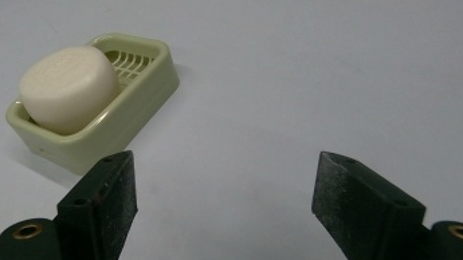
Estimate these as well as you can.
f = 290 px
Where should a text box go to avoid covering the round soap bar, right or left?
right
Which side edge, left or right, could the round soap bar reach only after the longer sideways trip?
right
